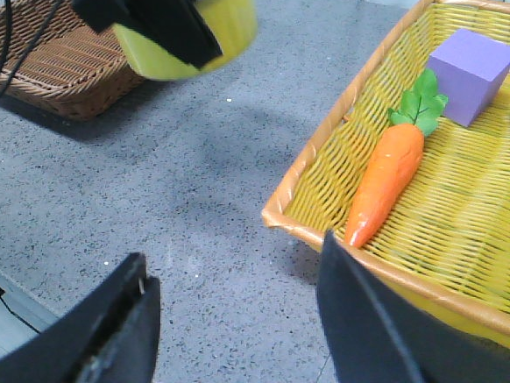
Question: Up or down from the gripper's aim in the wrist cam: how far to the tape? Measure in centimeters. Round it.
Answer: 5 up

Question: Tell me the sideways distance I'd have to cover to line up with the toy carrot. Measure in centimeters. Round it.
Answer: 12 right

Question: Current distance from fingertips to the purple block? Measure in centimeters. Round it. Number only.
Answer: 38

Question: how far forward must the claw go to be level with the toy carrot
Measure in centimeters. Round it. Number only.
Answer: 23

